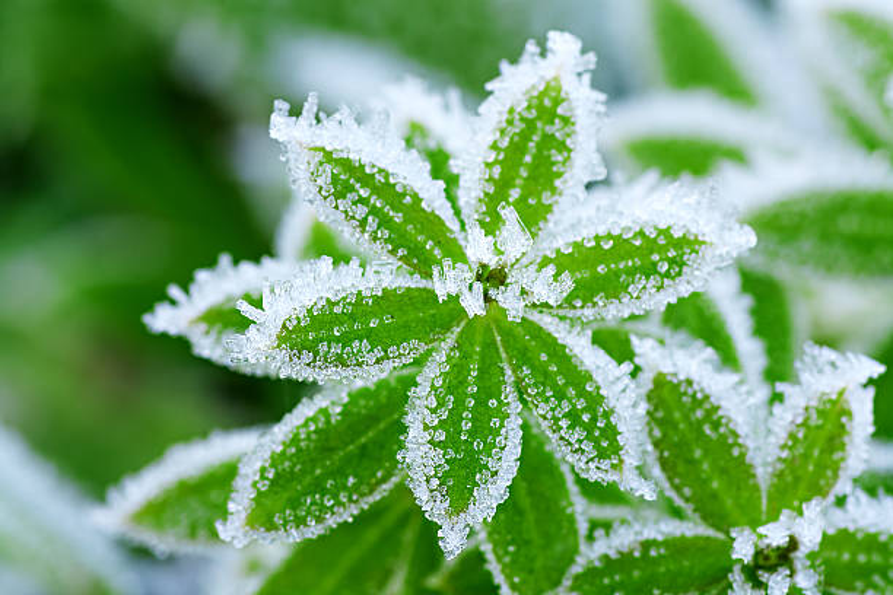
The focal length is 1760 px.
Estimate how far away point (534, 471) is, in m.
0.13
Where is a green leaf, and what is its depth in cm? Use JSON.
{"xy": [464, 433], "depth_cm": 12.2}
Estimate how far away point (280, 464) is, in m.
0.13
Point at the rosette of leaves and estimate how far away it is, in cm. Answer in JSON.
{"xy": [454, 318], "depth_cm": 12.6}
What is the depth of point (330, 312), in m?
0.12
